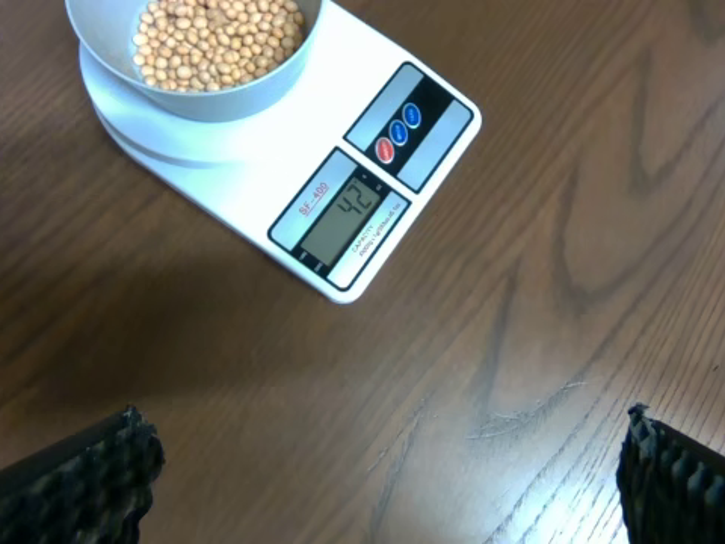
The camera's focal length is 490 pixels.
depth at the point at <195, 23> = 10 inches
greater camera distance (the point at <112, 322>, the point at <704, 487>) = the point at <112, 322>
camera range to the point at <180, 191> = 11 inches
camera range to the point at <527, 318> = 12 inches
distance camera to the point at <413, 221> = 12 inches
